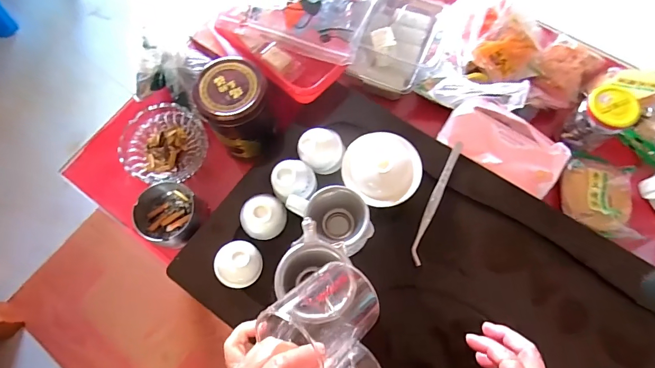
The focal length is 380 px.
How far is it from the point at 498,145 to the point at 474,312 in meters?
0.209

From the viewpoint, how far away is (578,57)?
57.5 centimetres

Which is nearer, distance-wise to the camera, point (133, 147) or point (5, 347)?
point (133, 147)

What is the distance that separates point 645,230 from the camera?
1.937ft

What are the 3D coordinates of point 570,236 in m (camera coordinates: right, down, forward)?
(0.301, 0.065, 0.472)

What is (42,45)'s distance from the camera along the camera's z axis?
4.452 ft

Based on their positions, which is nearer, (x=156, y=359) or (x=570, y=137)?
(x=570, y=137)

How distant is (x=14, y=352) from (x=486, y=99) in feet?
4.060

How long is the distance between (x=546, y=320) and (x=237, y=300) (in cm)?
37.4

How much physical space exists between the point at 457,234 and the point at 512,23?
31.8 centimetres

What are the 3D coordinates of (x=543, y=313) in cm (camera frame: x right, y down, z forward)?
(26.0, 15.6, 46.1)

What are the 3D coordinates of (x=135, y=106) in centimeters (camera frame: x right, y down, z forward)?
(-29.6, -12.0, 58.8)

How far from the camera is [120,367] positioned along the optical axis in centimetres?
96.8

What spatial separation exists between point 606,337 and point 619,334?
0.047 ft

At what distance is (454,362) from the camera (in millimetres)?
541

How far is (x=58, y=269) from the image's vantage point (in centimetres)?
106.4

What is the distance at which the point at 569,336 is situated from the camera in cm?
44.9

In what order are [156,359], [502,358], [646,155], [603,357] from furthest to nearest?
1. [156,359]
2. [646,155]
3. [603,357]
4. [502,358]

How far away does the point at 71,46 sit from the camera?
1399mm

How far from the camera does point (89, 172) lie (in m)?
0.583

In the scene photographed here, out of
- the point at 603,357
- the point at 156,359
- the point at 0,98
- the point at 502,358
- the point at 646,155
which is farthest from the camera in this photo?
the point at 0,98

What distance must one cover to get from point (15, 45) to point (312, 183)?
142.8cm

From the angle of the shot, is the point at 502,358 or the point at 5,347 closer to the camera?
the point at 502,358
